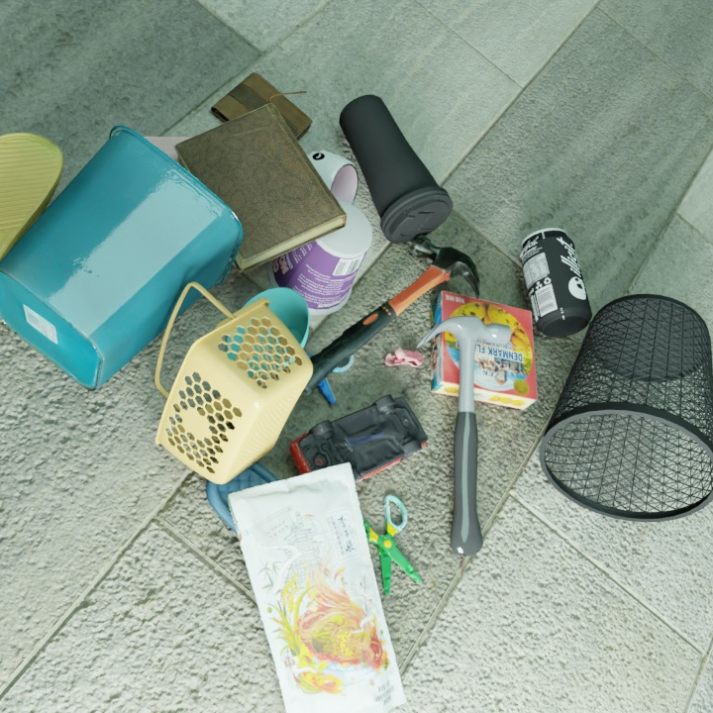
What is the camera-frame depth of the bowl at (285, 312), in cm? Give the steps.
Edges: (245, 302), (306, 343)
Physical size across the view ~ 9.2 cm
Size in pixels = sqrt((306 - 245)**2 + (343 - 302)**2) = 73 px
Focal length ~ 910 px
Depth = focal length * physical size / size in pixels = 910 * 9.2 / 73 = 114.7 cm
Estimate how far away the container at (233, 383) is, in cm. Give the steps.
Edges: (208, 291), (208, 481)
Physical size across the view ~ 21.0 cm
Size in pixels = 481 - 291 = 190 px
Depth = focal length * physical size / size in pixels = 910 * 21.0 / 190 = 100.6 cm
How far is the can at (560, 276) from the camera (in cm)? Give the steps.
Edges: (541, 228), (568, 335)
Physical size across the view ~ 16.2 cm
Size in pixels = sqrt((568 - 541)**2 + (335 - 228)**2) = 110 px
Depth = focal length * physical size / size in pixels = 910 * 16.2 / 110 = 134.0 cm
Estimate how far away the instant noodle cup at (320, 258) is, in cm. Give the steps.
Edges: (278, 285), (362, 212)
Physical size across the view ~ 14.6 cm
Size in pixels = sqrt((362 - 278)**2 + (285 - 212)**2) = 111 px
Depth = focal length * physical size / size in pixels = 910 * 14.6 / 111 = 119.7 cm
